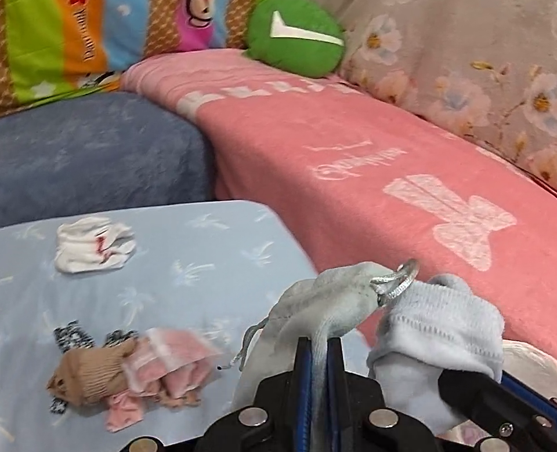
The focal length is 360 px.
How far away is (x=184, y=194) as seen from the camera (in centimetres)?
77.9

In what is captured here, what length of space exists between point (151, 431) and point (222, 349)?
109mm

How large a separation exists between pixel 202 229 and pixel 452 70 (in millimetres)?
900

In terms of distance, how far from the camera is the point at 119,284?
14.31 inches

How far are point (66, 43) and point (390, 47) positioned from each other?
3.133 ft

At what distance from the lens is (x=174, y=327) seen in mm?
337

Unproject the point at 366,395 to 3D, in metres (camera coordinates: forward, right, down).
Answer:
(0.085, 0.023, 0.045)

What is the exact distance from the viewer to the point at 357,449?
0.217 ft

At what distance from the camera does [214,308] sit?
1.202ft

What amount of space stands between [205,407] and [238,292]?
0.144 m

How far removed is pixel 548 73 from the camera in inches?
27.57

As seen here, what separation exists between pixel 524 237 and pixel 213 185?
679mm

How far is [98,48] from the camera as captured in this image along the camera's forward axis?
77.7 cm

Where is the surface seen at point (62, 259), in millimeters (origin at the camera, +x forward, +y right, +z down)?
(350, -246, 32)

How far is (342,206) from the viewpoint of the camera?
1.759 ft

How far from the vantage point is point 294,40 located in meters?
1.101

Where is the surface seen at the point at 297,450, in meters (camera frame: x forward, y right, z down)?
(0.066, 0.003, 0.048)

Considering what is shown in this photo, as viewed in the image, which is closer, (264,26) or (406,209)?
(406,209)

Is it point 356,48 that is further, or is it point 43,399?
point 356,48

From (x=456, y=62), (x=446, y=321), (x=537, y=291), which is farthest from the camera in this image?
(x=456, y=62)

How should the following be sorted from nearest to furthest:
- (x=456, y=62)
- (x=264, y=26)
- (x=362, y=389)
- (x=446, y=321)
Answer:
(x=362, y=389) < (x=446, y=321) < (x=456, y=62) < (x=264, y=26)

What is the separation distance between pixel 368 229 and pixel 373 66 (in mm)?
829

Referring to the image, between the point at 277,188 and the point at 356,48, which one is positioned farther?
the point at 356,48
